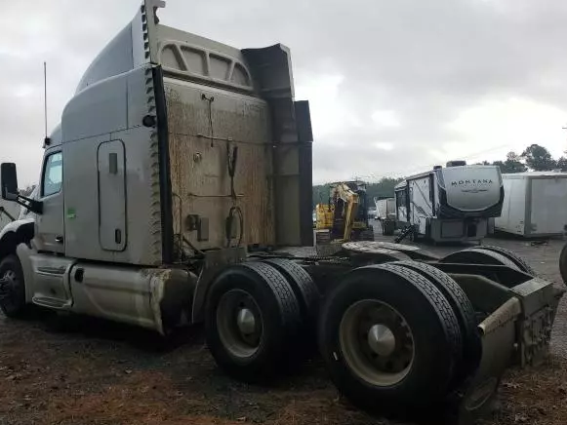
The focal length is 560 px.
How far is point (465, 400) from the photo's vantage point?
386 centimetres

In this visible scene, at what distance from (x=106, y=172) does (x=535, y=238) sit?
20.8m

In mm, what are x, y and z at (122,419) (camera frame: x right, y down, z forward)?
(-1243, 1601, 4312)

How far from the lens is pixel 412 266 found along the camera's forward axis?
171 inches

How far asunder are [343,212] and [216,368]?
54.4 feet

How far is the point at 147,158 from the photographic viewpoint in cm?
617

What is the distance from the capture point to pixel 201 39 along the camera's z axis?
7049 millimetres

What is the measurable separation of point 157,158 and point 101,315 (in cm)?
212

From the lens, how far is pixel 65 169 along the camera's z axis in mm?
7370

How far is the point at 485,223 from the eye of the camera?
2091cm

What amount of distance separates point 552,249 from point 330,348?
1819 centimetres

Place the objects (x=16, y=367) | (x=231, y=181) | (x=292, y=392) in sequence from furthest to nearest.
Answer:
(x=231, y=181) > (x=16, y=367) > (x=292, y=392)

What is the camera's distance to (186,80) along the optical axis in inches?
266

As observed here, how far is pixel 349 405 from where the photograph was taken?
172 inches

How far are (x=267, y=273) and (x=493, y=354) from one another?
2.06 m

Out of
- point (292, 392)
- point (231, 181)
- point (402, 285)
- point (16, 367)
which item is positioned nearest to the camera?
point (402, 285)

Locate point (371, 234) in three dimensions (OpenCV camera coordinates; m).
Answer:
(3.46, 0.87, 22.01)

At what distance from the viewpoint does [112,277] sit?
258 inches

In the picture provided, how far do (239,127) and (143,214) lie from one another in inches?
69.6

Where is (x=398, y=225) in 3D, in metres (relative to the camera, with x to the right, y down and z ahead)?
(5.78, 0.66, 28.00)

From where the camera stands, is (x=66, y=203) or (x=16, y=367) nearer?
(x=16, y=367)

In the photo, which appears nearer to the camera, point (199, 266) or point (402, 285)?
point (402, 285)
